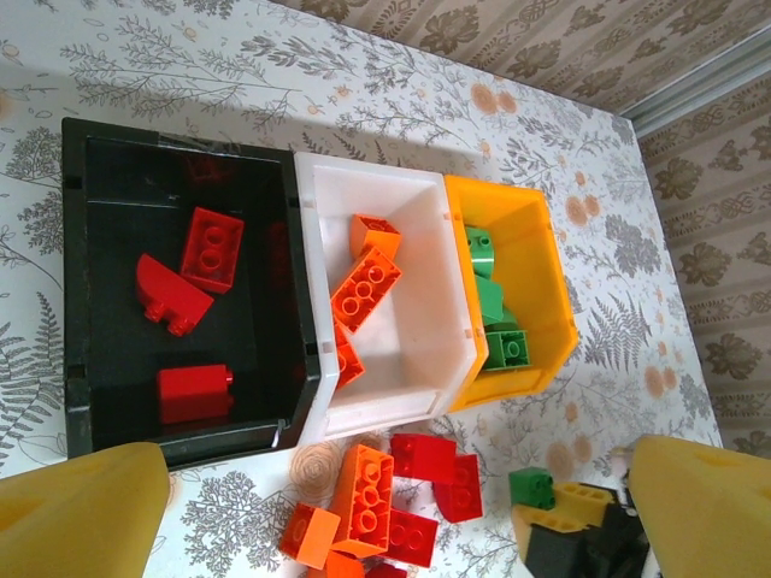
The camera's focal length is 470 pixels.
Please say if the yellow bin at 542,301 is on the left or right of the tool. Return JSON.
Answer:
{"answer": "right"}
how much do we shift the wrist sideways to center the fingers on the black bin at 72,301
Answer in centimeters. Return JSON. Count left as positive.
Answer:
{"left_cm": 14.4}
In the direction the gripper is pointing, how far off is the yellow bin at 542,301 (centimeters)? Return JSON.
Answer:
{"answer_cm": 30.2}
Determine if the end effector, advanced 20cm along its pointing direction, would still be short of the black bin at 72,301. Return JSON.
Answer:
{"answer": false}
